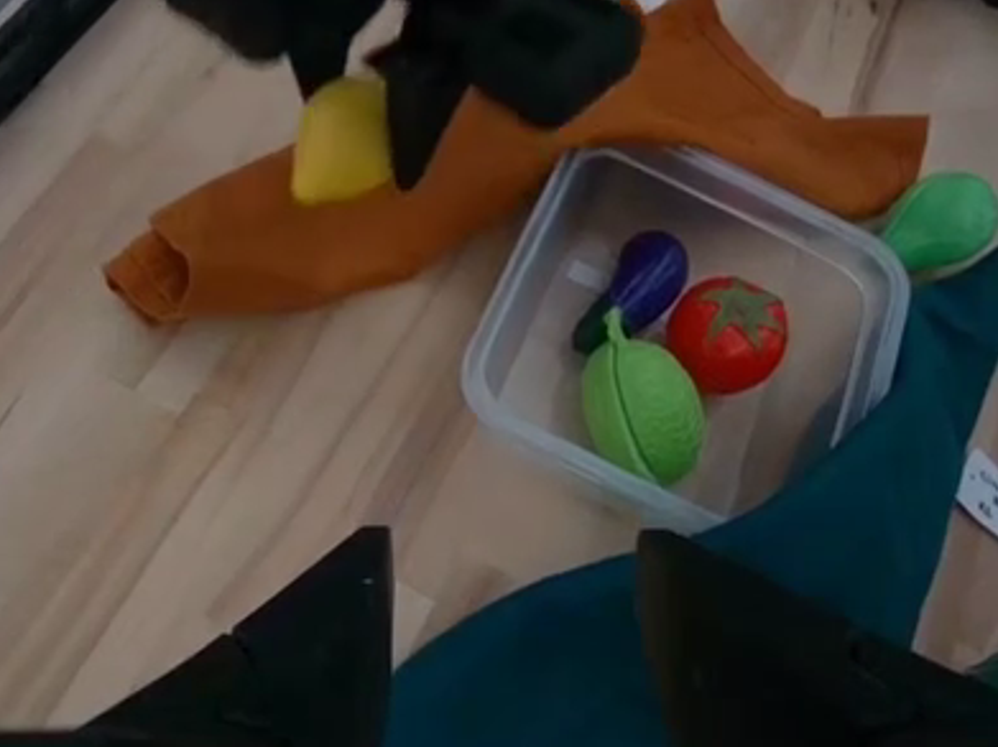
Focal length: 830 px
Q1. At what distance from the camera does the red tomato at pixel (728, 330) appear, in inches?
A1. 14.8 in

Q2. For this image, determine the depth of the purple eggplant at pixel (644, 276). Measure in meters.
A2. 0.396 m

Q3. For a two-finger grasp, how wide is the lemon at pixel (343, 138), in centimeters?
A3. 3.5 cm

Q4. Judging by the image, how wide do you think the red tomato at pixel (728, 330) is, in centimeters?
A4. 5.4 cm

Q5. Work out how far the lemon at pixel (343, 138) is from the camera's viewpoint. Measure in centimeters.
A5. 31.7 cm

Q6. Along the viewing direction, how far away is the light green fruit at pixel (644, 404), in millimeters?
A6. 359 mm

